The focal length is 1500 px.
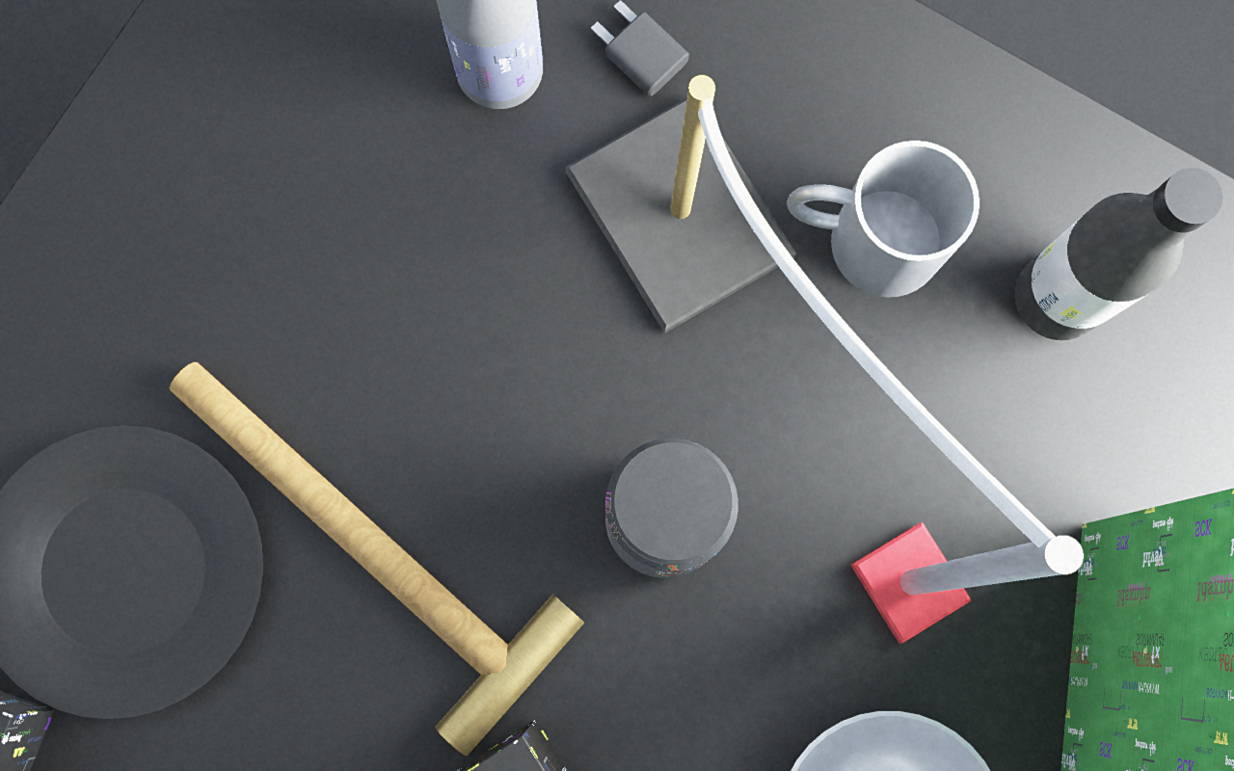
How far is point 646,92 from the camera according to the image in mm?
1010

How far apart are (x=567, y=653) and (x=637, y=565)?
0.321 ft

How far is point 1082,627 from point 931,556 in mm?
103

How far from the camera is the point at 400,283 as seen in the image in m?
0.998

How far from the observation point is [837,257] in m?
0.993

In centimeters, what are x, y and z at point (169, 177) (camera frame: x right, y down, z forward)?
(-30.2, -14.0, 100.9)

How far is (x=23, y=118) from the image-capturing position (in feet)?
5.562

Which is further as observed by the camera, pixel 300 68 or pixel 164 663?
pixel 300 68

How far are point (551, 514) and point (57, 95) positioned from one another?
1025mm

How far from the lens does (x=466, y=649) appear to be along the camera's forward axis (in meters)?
0.935

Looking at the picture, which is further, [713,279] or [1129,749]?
[713,279]

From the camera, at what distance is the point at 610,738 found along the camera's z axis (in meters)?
0.950

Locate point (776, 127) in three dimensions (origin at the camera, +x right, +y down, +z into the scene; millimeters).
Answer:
(108, -175, 1018)

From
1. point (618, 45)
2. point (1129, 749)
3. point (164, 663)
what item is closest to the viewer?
point (1129, 749)

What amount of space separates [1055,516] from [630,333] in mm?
301

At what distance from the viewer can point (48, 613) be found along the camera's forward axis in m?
0.955

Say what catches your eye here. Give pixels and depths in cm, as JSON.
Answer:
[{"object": "bottle", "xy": [1113, 255], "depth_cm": 84.1}, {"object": "mug", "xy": [900, 213], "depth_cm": 100.5}]

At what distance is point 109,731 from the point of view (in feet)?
3.110
